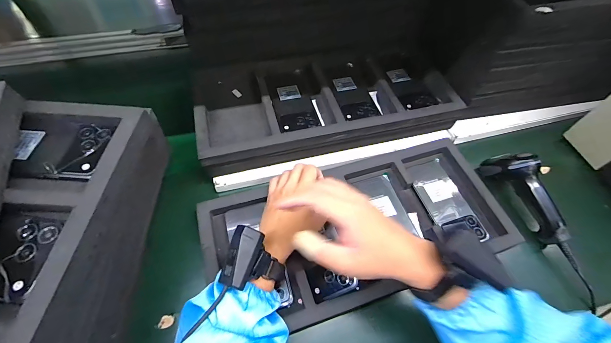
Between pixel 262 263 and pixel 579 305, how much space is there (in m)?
0.475

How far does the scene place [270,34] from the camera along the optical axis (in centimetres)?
54.9

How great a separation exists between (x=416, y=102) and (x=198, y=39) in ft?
1.410

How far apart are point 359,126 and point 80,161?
0.390 metres

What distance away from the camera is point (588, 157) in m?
0.501

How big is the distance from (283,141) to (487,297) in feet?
1.113

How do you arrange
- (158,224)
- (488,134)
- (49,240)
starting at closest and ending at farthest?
(49,240) → (158,224) → (488,134)

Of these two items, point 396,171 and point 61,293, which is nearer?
point 61,293

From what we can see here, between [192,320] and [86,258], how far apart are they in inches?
5.11

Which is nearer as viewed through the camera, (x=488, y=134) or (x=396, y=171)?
(x=396, y=171)

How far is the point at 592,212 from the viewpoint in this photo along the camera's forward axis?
534 millimetres

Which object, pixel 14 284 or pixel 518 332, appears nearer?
pixel 14 284

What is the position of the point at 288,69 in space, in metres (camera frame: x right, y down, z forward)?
(-0.036, -0.210, 0.574)

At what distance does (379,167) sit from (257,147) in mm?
224

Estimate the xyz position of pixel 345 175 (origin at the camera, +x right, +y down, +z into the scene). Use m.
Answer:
(0.071, 0.008, 0.500)

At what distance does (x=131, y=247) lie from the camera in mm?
371

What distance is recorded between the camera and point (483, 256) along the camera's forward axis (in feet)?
0.876

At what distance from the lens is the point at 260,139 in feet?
1.529

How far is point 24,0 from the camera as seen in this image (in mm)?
958

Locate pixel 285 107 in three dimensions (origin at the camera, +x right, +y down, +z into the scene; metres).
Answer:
(-0.036, -0.116, 0.509)

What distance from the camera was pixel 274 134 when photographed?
471mm

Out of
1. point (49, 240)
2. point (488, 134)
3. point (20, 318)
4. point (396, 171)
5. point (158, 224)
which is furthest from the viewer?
point (488, 134)

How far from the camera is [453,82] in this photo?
53.8 cm
